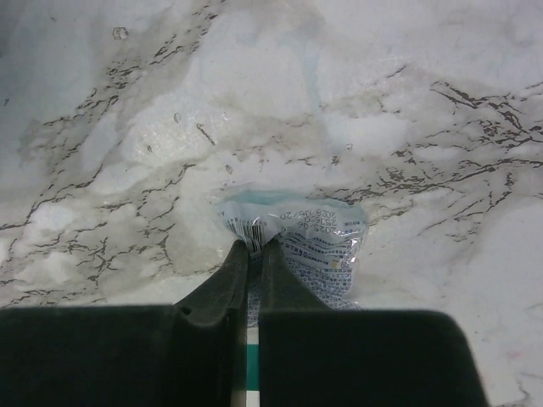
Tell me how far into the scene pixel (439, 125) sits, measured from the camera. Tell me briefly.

Around 5.4 in.

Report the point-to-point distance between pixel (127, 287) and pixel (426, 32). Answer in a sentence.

It comes to 6.9 in.

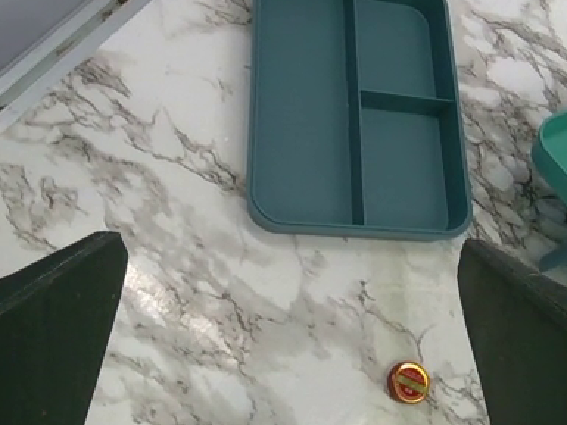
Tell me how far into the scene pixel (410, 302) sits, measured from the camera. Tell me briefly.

Around 15.5 in.

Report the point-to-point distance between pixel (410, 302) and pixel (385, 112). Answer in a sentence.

It comes to 5.7 in.

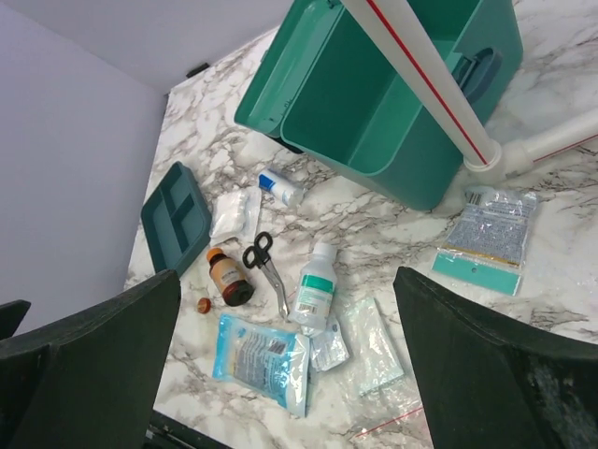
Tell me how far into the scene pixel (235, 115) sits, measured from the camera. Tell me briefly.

Around 21.3 in.

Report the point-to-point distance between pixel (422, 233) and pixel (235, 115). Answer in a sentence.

It comes to 12.5 in.

